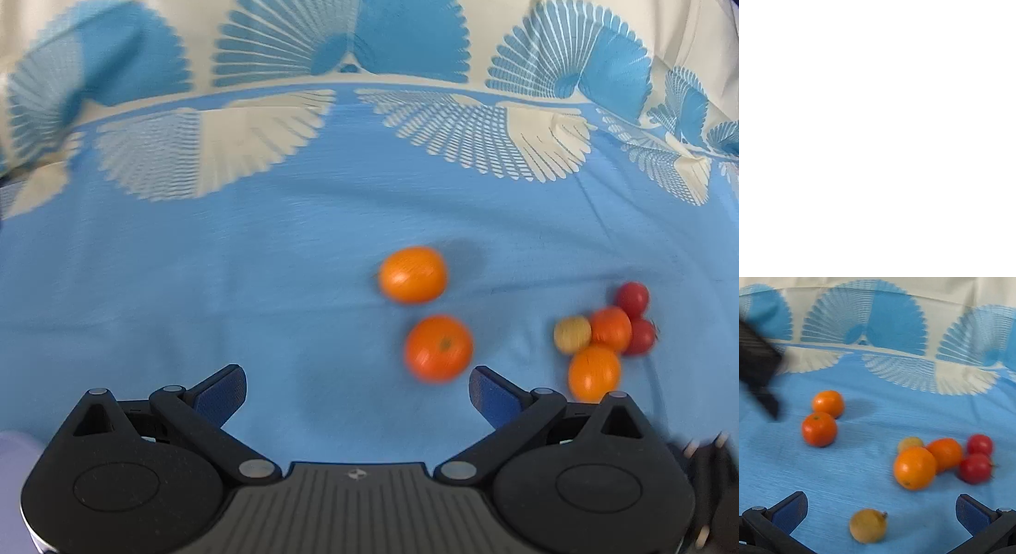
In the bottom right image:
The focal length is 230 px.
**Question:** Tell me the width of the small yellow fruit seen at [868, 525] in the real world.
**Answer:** Roughly 2.7 centimetres.

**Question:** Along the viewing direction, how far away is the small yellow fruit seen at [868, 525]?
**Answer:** Roughly 14.9 centimetres.

